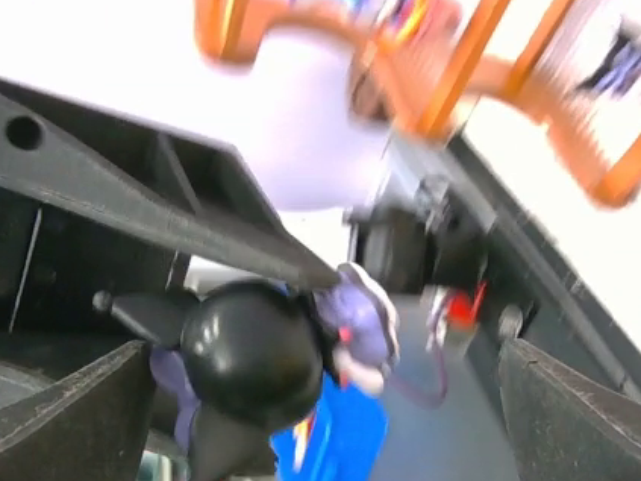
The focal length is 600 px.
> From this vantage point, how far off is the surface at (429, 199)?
658 mm
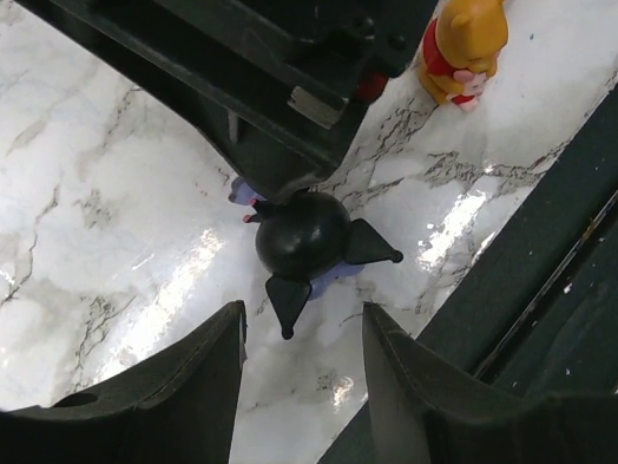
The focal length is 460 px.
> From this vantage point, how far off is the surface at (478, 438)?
42 mm
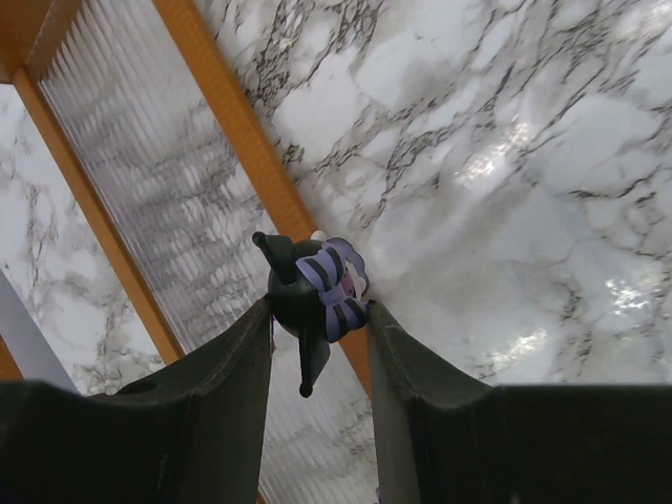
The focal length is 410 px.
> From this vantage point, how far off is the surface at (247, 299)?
289 mm
